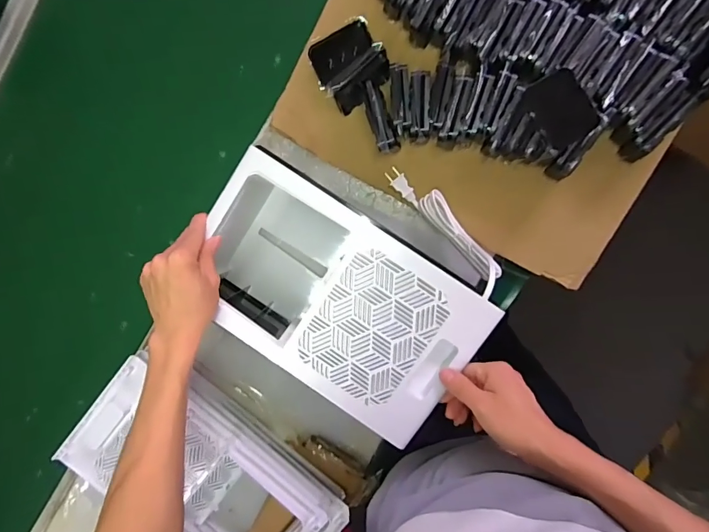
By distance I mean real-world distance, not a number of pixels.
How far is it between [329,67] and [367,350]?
0.382 meters

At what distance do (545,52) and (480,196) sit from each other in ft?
0.620

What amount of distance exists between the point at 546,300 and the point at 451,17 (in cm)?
133.5

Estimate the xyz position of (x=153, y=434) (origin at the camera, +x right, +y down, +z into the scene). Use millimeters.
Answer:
(-196, 163, 395)

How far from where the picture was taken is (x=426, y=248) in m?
0.631

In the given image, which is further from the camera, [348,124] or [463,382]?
[348,124]

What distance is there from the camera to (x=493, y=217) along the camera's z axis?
616 mm

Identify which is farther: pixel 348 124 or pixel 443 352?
pixel 348 124

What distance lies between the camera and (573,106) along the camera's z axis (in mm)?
522

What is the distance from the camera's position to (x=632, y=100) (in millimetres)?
525

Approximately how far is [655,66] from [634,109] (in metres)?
0.051

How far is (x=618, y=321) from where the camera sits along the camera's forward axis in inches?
59.95

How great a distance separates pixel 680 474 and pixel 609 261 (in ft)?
2.242

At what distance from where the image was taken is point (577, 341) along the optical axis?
1610mm

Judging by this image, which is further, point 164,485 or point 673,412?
point 673,412

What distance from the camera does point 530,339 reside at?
1.690 m

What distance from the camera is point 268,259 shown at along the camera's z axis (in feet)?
2.126

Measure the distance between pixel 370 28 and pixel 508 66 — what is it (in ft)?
0.633

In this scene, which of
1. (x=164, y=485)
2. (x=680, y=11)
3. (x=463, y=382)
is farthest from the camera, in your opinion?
(x=680, y=11)

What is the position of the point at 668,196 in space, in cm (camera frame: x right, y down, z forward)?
(89.3, -19.9, 127.0)

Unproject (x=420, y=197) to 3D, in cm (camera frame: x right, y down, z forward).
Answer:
(9.1, -9.6, 60.2)

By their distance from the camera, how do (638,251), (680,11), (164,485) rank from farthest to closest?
(638,251)
(680,11)
(164,485)

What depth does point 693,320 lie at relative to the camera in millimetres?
1356
